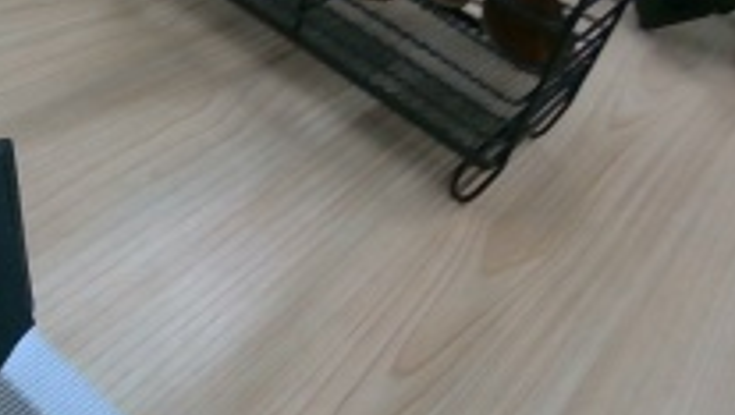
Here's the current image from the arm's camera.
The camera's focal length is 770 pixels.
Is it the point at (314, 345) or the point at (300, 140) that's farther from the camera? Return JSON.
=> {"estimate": "point at (300, 140)"}
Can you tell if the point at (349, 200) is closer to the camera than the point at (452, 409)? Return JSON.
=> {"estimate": false}
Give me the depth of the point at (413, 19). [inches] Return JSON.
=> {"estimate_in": 15.3}
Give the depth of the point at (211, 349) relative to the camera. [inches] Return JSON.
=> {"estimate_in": 9.2}
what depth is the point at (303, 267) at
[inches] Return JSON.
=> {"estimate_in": 10.4}
